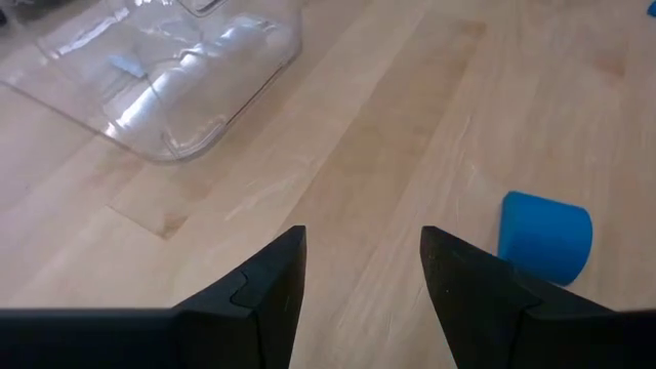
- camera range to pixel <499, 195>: 171 mm
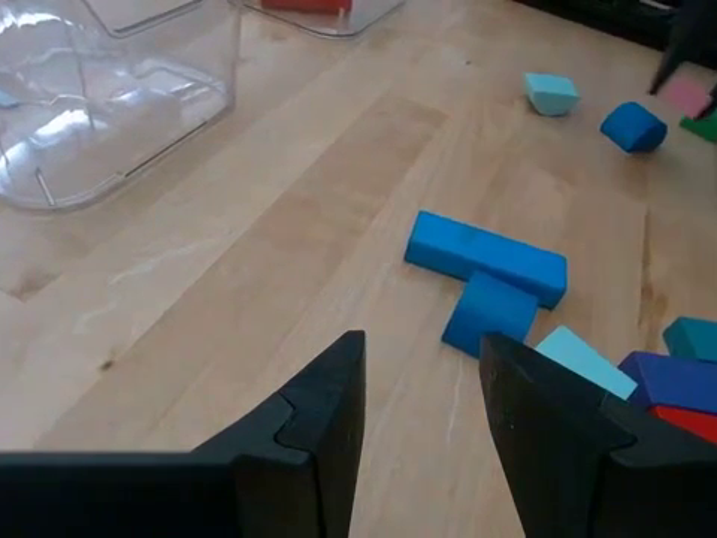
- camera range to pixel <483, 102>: 352 mm
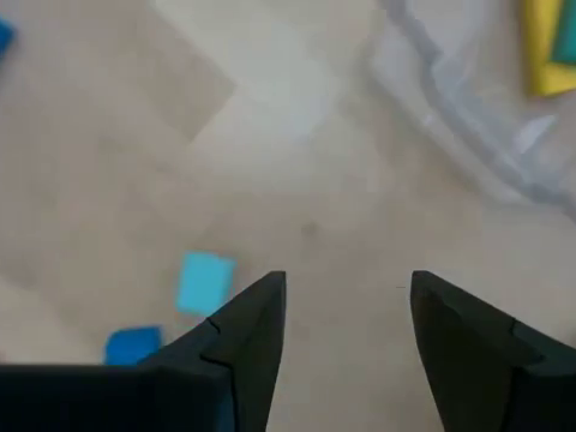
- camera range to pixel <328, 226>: 250 mm
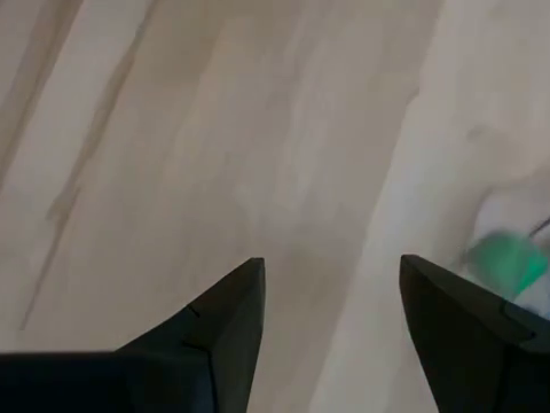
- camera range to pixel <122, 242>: 244 mm
